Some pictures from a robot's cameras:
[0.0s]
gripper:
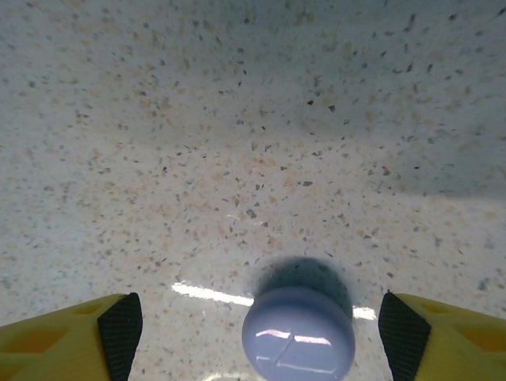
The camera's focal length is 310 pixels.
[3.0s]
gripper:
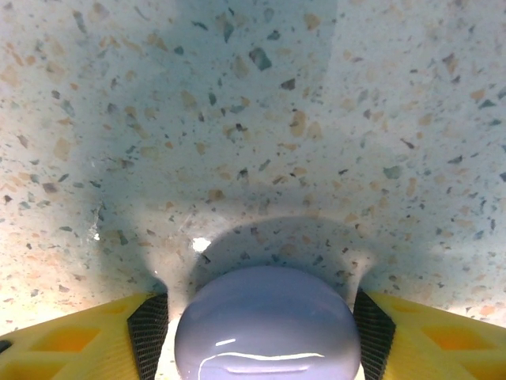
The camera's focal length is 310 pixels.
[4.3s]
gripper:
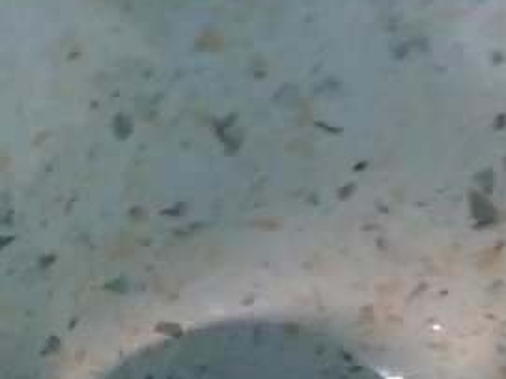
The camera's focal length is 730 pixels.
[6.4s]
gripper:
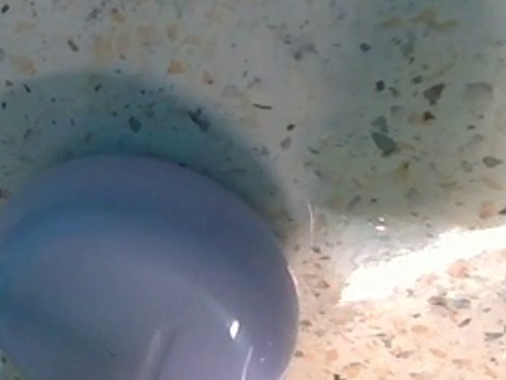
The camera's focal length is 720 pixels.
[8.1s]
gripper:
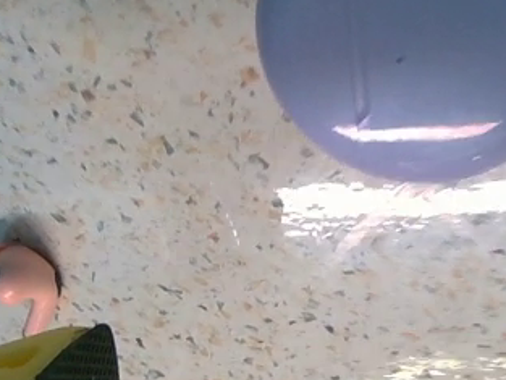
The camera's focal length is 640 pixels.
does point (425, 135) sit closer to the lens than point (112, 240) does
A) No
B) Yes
B) Yes
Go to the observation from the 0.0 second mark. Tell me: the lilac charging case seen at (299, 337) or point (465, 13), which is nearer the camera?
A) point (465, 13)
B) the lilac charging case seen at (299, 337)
A) point (465, 13)
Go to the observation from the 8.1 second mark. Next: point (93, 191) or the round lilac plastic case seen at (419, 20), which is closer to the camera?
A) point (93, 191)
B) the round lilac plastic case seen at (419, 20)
B) the round lilac plastic case seen at (419, 20)
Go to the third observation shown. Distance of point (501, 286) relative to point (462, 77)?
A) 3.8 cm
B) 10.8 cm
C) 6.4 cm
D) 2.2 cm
D) 2.2 cm
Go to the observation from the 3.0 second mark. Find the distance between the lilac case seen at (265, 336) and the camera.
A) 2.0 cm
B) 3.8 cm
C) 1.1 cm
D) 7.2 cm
D) 7.2 cm
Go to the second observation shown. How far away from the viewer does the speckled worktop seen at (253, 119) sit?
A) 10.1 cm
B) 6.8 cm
B) 6.8 cm
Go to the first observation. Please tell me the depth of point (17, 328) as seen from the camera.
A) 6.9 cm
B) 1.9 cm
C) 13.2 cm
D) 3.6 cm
A) 6.9 cm
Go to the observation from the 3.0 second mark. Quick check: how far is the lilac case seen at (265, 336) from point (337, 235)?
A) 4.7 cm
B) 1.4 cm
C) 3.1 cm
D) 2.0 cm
C) 3.1 cm
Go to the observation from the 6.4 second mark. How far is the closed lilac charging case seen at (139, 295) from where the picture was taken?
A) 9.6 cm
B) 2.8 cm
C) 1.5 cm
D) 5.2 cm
A) 9.6 cm
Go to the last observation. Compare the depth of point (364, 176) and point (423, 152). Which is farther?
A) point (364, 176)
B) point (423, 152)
A) point (364, 176)
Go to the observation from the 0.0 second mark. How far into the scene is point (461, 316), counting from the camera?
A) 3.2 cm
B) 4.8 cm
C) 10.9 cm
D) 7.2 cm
D) 7.2 cm
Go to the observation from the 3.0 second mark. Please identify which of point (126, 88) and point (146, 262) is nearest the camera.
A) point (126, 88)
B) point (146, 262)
A) point (126, 88)
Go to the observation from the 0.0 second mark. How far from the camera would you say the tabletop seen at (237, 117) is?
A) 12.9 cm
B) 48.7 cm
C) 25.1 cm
A) 12.9 cm
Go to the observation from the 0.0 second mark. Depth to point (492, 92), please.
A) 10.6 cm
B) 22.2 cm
A) 10.6 cm
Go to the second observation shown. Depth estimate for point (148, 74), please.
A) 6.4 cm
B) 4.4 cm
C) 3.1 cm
A) 6.4 cm
